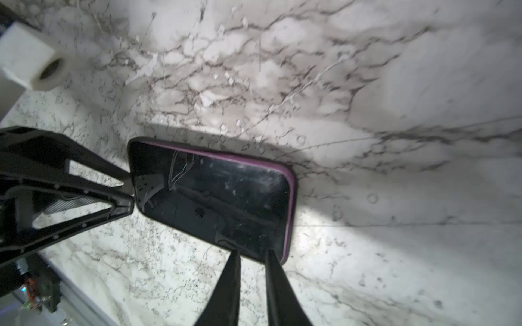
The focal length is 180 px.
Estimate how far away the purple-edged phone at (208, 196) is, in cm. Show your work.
Real size ≈ 7.2 cm
Opposite edges: (200, 238), (217, 151)
Apparent size = √((217 − 200)² + (238 − 151)²) = 89 px
Depth = focal length × real size ÷ apparent size = 180 × 7.2 ÷ 89 = 14.6 cm
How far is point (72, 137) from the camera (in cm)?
22.1
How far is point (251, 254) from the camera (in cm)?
13.5
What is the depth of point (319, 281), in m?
0.128
